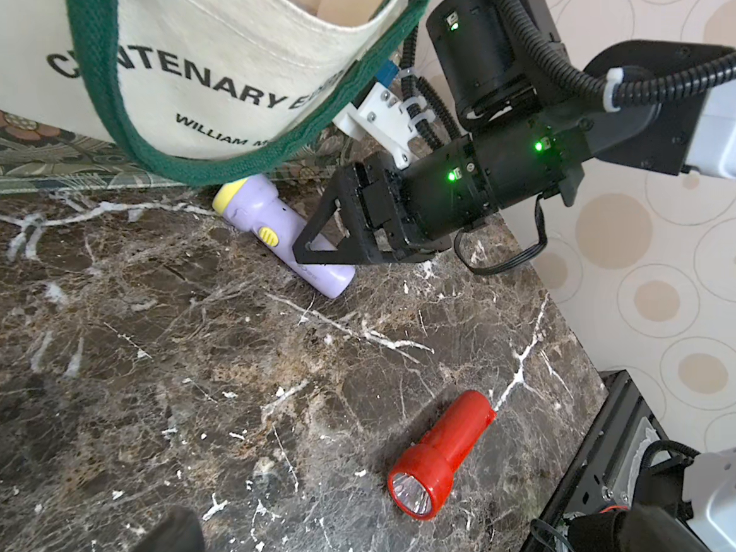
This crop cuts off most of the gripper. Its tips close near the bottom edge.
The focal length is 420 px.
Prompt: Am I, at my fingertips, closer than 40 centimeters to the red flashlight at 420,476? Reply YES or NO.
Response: YES

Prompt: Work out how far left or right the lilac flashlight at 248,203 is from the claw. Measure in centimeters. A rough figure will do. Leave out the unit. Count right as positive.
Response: -13

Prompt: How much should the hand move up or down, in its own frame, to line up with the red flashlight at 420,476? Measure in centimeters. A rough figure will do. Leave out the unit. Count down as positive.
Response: 17

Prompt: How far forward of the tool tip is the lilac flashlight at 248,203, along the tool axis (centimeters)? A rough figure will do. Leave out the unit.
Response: 27

